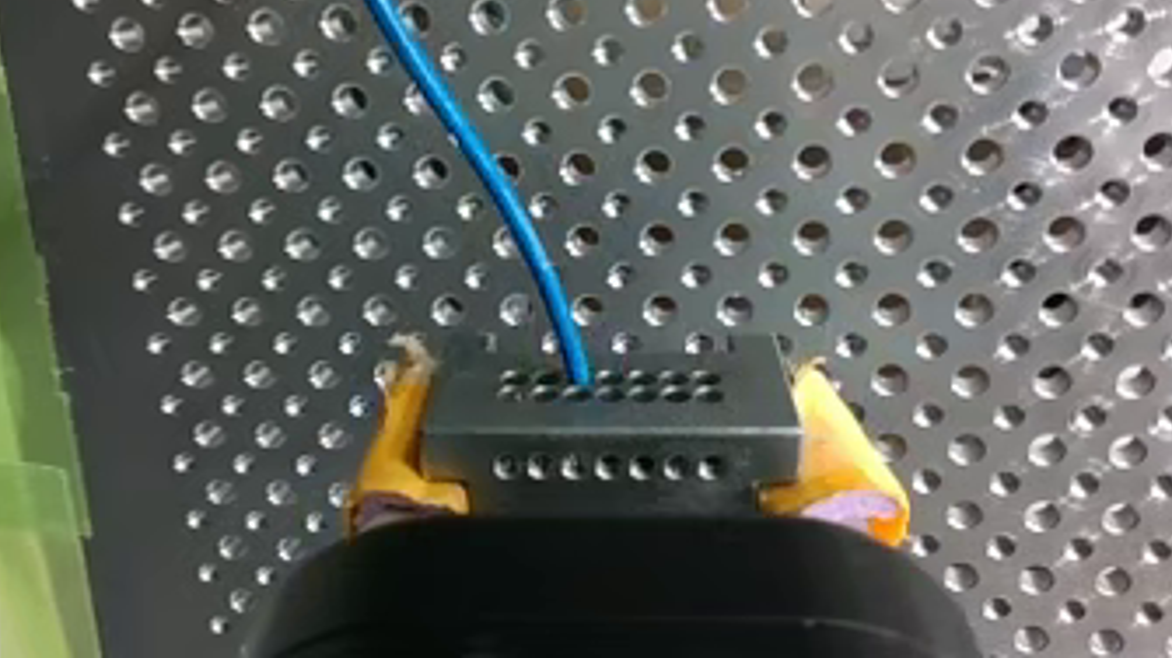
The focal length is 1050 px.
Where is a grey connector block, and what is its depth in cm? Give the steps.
Location: (662, 439)
Endpoints: (425, 427), (799, 427)
Apparent size = 799 - 425 = 374 px
Actual size ≈ 4.2 cm
Depth = focal length * actual size / apparent size = 1050 * 4.2 / 374 = 11.8 cm
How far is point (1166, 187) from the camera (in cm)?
25.3
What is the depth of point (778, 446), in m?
0.118
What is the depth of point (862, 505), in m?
0.120
